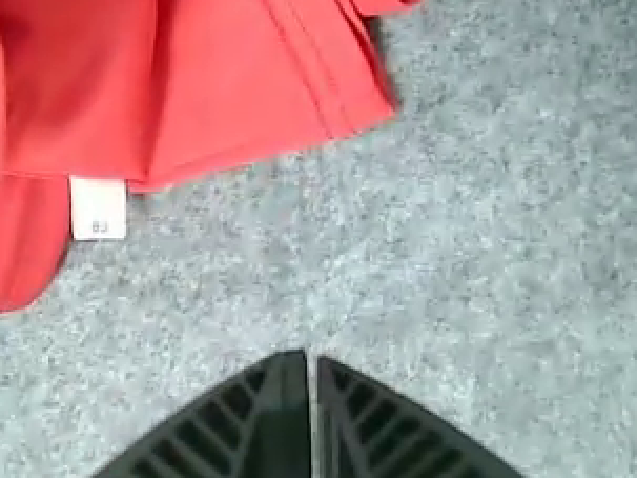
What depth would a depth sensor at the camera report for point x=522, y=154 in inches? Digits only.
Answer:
9.6
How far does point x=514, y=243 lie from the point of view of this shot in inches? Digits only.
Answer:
9.7
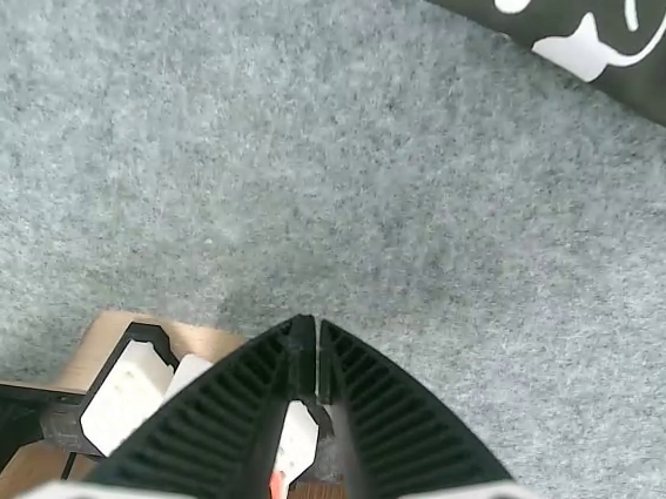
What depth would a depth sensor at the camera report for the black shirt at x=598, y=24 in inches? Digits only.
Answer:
5.6
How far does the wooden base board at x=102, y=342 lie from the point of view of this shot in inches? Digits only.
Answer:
9.8
